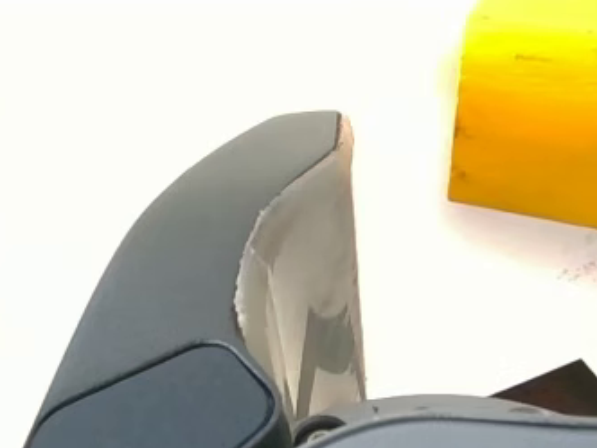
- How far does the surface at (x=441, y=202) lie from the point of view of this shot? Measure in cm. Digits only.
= 19.9
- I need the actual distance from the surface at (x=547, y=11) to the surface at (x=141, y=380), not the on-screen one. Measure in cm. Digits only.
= 10.5
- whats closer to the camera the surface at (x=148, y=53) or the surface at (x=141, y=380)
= surface at (x=141, y=380)
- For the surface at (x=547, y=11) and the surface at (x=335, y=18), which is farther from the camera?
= surface at (x=335, y=18)
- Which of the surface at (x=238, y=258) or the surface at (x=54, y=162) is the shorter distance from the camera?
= surface at (x=238, y=258)
